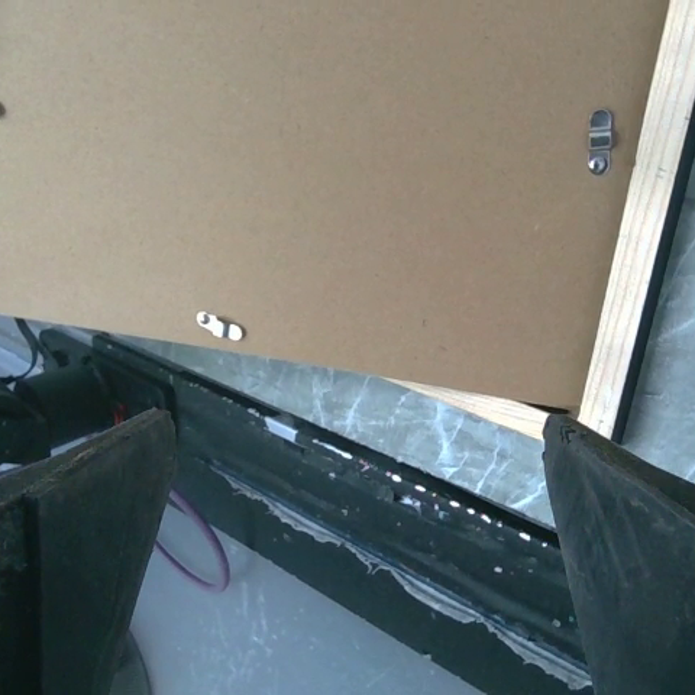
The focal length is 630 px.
distance, fingertips to the brown backing board at (294, 167) (m):
0.154
TCP lateral offset to the small metal clip at (601, 138) (m; use signs: + is right):
0.087
forward gap from the jaw tips along the gripper's axis to the small metal clip at (601, 138) (m):
0.127
